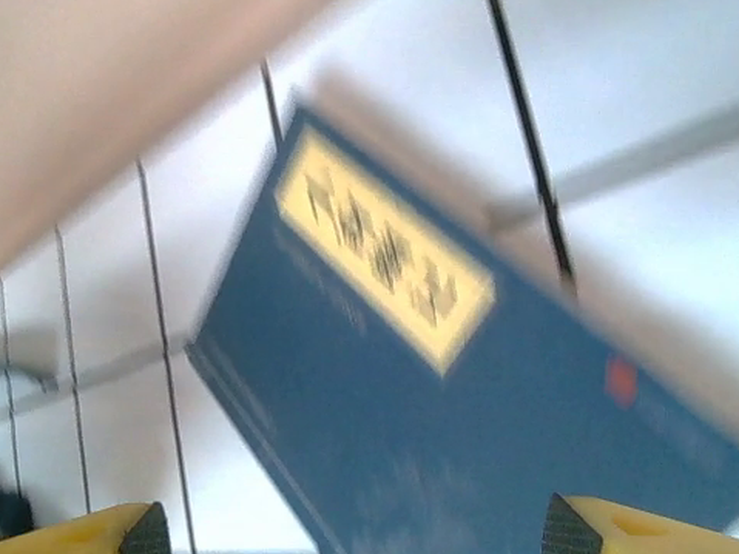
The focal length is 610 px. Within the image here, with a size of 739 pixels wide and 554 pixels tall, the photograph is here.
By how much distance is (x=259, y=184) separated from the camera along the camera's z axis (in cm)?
23.8

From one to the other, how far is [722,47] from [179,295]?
23.4 cm

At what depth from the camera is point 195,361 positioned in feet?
0.866

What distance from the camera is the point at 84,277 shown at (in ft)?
1.158

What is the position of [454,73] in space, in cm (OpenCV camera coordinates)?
(2.7, -6.6, 20.2)

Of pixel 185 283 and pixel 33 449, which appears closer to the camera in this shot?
pixel 185 283

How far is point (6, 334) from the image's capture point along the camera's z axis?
0.422m

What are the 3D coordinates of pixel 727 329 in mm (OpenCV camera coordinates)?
(86, 13, 149)

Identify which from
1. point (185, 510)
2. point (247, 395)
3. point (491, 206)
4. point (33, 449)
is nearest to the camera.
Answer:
point (491, 206)

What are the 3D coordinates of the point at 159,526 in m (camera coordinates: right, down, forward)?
(-0.031, 0.037, 0.087)

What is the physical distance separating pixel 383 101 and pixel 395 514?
0.463ft

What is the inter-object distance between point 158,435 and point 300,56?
7.53 inches

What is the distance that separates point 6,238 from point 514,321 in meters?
0.368

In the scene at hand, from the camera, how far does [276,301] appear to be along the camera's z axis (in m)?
0.231

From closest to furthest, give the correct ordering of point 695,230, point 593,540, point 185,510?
point 593,540 → point 695,230 → point 185,510

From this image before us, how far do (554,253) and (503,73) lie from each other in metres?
0.058

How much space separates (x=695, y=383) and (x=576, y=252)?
45 millimetres

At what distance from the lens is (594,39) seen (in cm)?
17.4

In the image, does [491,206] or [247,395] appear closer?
[491,206]

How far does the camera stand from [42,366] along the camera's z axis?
1.257 feet

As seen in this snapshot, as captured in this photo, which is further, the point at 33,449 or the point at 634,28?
the point at 33,449

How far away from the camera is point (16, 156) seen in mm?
322

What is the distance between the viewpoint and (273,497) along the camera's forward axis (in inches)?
9.54
